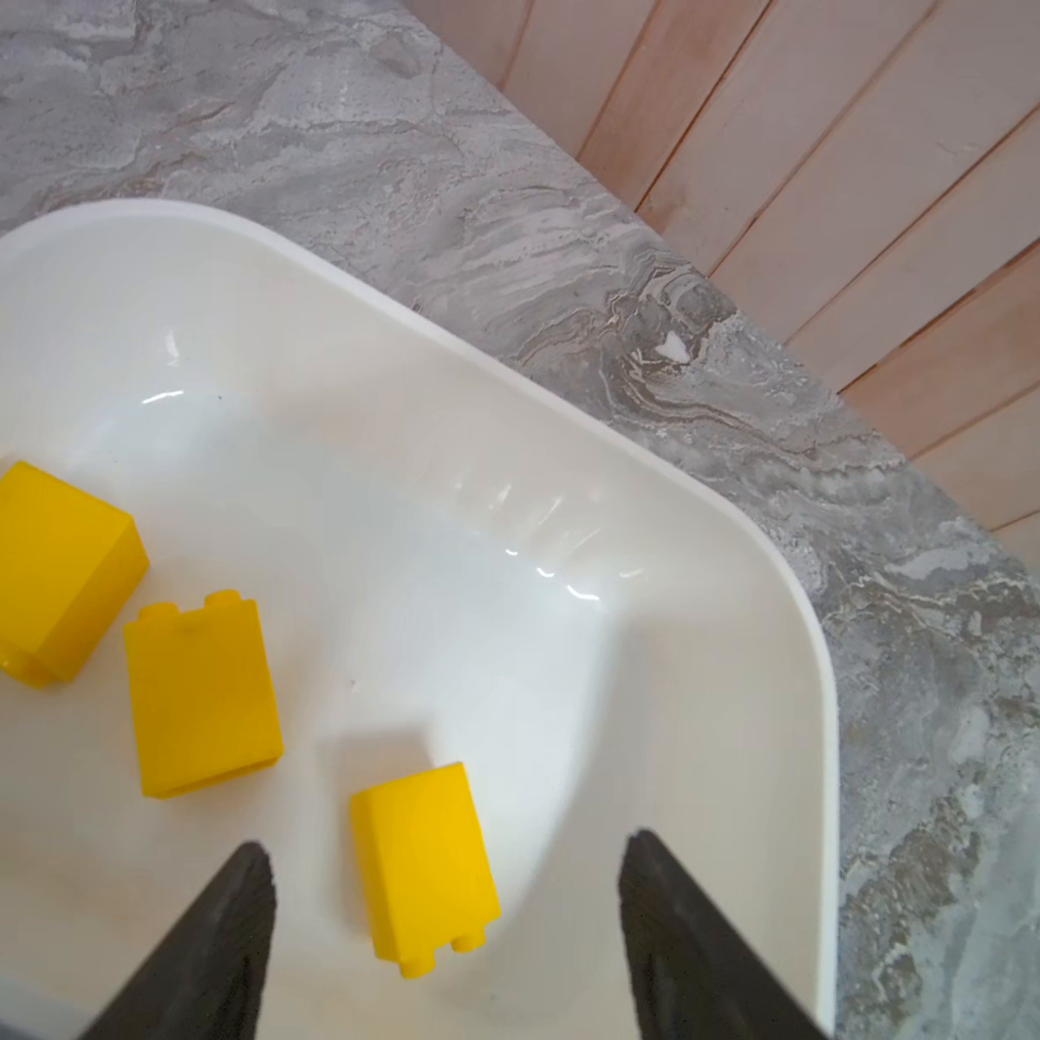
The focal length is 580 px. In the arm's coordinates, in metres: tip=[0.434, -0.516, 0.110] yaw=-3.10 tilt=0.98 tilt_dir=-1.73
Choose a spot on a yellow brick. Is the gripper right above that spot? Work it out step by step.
Yellow brick: at (422, 867)
Where the gripper would land: (359, 872)
Offset right in the image ~ 0.016 m
Offset up in the image ~ 0.001 m
Image right, in the arm's axes = (cos(yaw), sin(yaw)) = (cos(-3.10), sin(-3.10)) = (-0.999, -0.042)
Image up, in the arm's axes = (-sin(yaw), cos(yaw)) = (0.042, -0.999)
Move = offset right * image right + offset up * image up = 0.016 * (-0.999, -0.042) + 0.001 * (0.042, -0.999) = (-0.016, -0.002) m
New position = tip + move = (0.434, -0.516) + (-0.016, -0.002) = (0.418, -0.518) m
Distance to move = sqrt((-0.016)**2 + (-0.002)**2) = 0.016 m
Lined up (within 0.02 m)? 0.016 < 0.02, so yes
